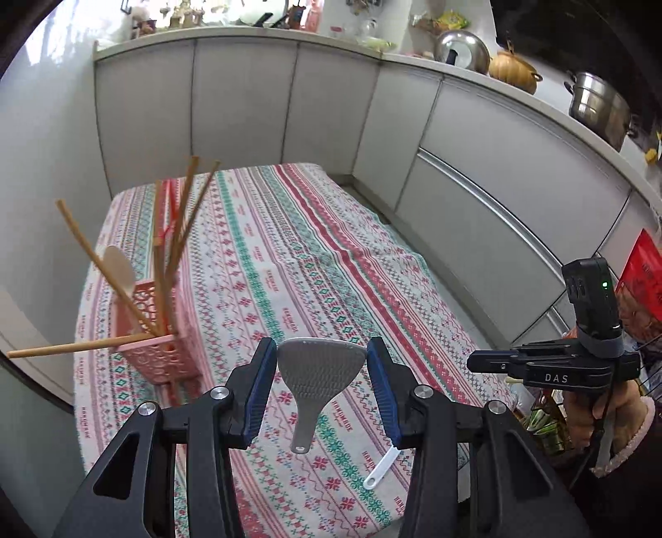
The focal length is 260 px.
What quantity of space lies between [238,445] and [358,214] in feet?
1.81

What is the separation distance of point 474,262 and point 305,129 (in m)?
0.90

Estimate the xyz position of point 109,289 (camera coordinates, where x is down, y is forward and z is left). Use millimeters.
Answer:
(16, 299, 343)

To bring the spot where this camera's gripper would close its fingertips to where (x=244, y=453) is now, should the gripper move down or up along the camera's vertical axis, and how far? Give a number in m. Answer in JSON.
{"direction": "down", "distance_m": 0.148}

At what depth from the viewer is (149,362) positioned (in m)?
0.20

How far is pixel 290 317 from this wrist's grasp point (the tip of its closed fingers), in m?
0.22

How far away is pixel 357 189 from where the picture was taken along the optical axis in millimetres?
1325

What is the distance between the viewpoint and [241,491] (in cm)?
17.9

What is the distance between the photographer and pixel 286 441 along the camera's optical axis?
0.760 ft

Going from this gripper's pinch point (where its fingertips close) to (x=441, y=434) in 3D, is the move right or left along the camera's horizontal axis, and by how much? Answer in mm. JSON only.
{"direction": "right", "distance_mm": 34}

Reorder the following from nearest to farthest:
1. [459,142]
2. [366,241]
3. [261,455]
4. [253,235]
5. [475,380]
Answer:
[261,455] → [475,380] → [253,235] → [366,241] → [459,142]

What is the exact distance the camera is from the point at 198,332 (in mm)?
296

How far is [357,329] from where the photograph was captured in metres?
0.35

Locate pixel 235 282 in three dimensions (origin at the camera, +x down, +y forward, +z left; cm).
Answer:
(0.4, 36.1, 13.0)

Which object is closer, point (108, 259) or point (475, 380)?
point (108, 259)

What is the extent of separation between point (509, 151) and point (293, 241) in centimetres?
68.9

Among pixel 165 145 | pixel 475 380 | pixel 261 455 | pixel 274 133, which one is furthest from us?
pixel 274 133

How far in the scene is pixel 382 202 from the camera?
1.15 metres

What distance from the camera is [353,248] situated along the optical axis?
46.9 cm

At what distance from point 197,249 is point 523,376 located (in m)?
0.47

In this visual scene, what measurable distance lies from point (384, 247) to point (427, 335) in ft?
0.64

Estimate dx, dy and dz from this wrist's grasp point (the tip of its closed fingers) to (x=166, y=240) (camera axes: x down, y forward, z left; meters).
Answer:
(-0.071, 0.071, 0.145)

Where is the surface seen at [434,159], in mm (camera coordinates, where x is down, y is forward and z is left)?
(-447, 807, -413)

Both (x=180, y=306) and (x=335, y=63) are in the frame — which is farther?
(x=335, y=63)

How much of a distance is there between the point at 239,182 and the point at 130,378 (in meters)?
0.51

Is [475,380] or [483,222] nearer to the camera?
[475,380]

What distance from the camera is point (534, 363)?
5.50 inches
